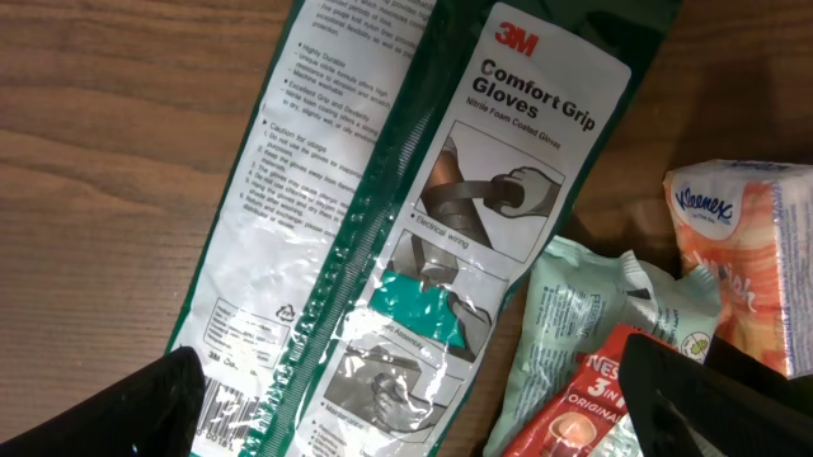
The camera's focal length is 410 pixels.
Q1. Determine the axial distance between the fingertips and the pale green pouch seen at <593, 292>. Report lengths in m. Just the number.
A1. 0.069

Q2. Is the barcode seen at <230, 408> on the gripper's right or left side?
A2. left

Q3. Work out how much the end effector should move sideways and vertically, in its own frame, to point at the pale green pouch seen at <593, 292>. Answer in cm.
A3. 7.7 right / 2.2 down

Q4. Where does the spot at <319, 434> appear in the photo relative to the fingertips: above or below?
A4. below

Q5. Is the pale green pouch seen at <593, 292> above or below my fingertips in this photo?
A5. above

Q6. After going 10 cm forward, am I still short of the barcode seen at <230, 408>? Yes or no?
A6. no

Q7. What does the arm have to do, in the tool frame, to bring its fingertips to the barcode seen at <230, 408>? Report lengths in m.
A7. 0.079 left / 0.082 down / 0.064 forward

